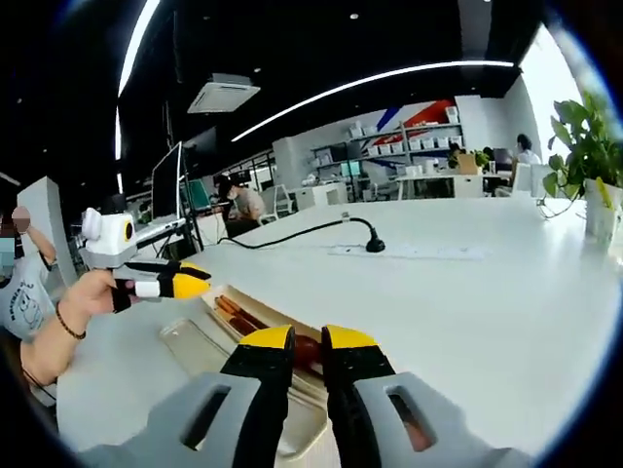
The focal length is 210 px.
Identify the one closer to the camera: the spot at (406, 137) or the lid located at (195, 341).
[1] the spot at (406, 137)
[2] the lid located at (195, 341)
[2]
Which of the spot at (365, 181) and the case located at (276, 320) is at the front, depth-wise?
[1] the spot at (365, 181)
[2] the case located at (276, 320)
[2]
What's farther from the viewpoint: the spot at (213, 141) or the spot at (286, 304)?
[1] the spot at (286, 304)
[2] the spot at (213, 141)
[2]
The spot at (314, 183) is how far from the camera?
[1] 9.34 meters
[2] 6.31 meters
[3] 4.26 meters
[3]
Depth to the spot at (338, 200), please.
[1] 2.41 meters
[2] 3.76 meters
[2]
The spot at (375, 108) is how far from the camera?
[1] 4.24 meters
[2] 2.17 meters
[1]
Roughly how far is the spot at (375, 108) from the case located at (276, 320) in the actual scene?
[1] 3.19 meters
[2] 5.41 meters
[3] 9.18 meters
[2]
